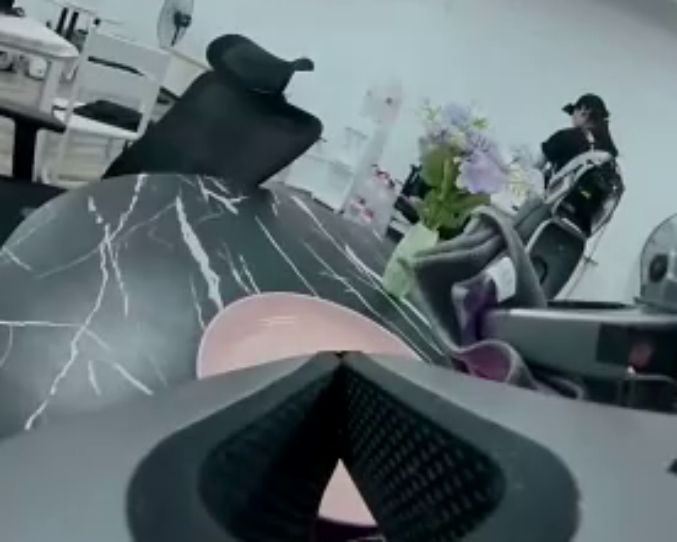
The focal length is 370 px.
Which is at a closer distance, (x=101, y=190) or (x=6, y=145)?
(x=101, y=190)

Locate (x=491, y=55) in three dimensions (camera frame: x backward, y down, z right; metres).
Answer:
(-2.572, -1.714, 1.300)

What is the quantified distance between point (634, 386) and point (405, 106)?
3.17 m

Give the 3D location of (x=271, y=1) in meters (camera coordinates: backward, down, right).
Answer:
(-3.342, -2.952, -0.763)

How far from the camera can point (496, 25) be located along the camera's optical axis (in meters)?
2.50

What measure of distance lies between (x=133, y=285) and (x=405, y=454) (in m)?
0.35

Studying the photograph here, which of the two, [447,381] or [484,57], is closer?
[447,381]

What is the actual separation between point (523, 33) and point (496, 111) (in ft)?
2.38

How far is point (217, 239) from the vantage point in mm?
516

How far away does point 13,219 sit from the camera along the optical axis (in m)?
0.67

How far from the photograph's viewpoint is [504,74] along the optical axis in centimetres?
256.8

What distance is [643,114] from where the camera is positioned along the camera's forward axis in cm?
218.0

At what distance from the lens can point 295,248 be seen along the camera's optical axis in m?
0.61

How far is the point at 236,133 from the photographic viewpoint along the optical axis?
0.91 metres

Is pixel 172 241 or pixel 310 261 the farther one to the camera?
pixel 310 261

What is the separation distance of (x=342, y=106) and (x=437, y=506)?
11.399ft

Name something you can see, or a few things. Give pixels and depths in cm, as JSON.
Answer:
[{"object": "plate", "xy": [278, 329], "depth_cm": 40.4}]

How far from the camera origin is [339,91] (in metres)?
3.18
